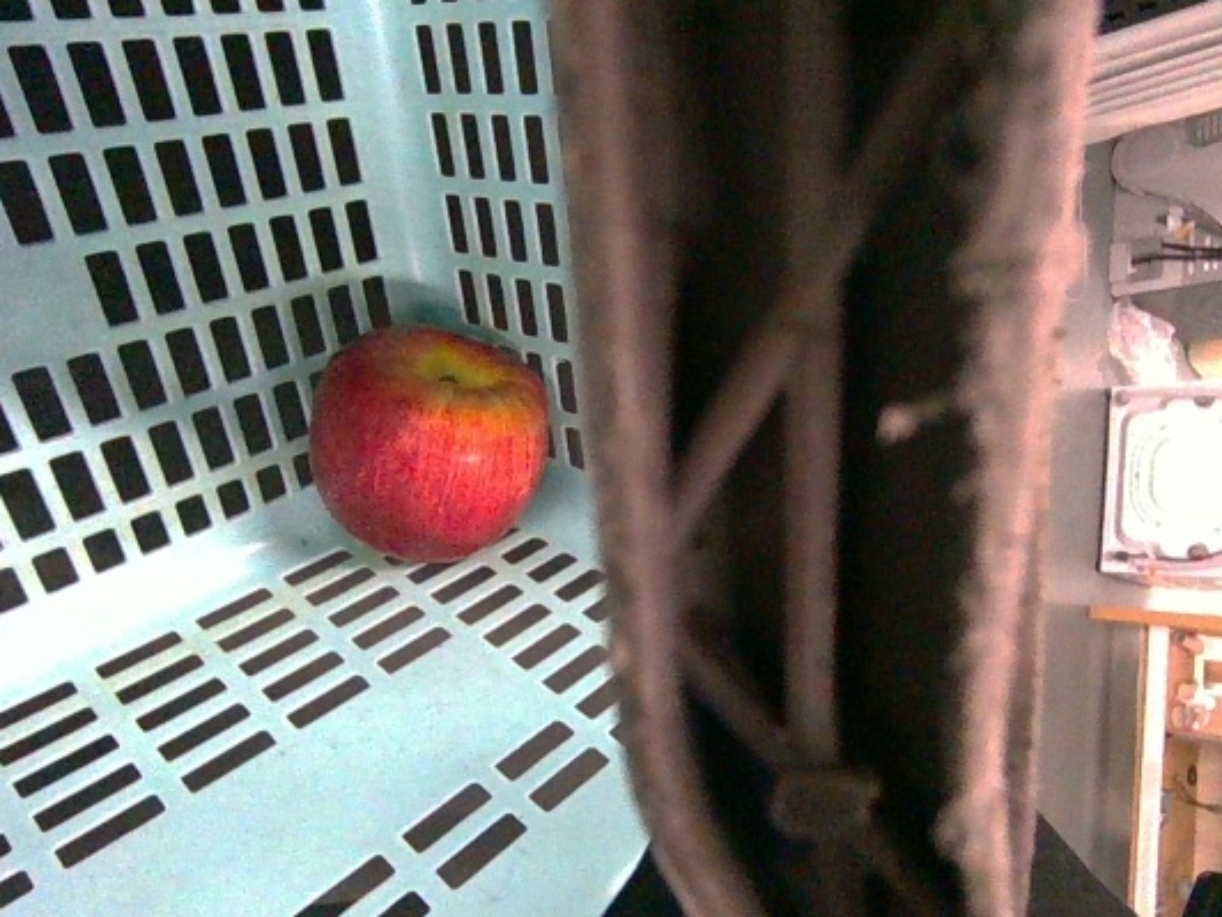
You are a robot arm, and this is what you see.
[request] Which way should the basket at x=313, y=768 be pushed to move it toward the middle of the photo, left or right?
[reply] Right.
[request] Moving the basket at x=313, y=768 the least distance sideways to touch a side border, which border, right or left, would it touch?
[reply] Left.
[request] Of the two upright gridlines in a rule-of-thirds overlay, which one, right or left, is more distant from the apple?
[reply] Right.
